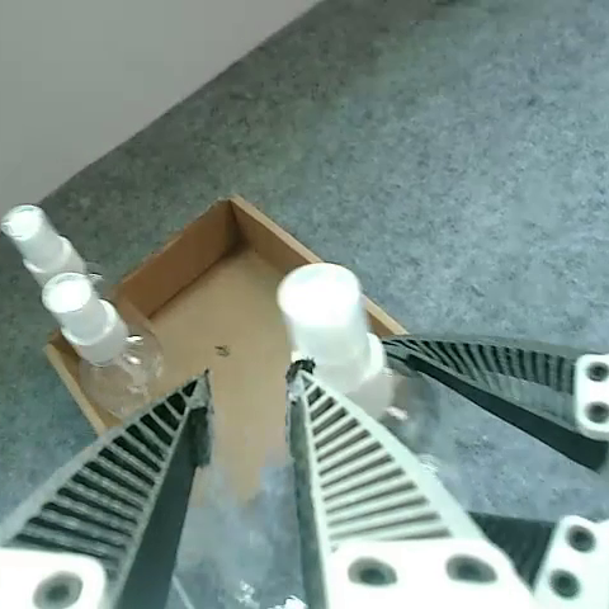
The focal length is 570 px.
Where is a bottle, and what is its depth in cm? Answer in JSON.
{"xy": [48, 253], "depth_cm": 25.3}
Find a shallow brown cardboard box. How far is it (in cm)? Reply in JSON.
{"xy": [203, 291], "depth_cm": 37.9}
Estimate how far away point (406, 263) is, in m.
0.352
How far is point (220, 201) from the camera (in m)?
0.361
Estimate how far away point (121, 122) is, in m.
0.474
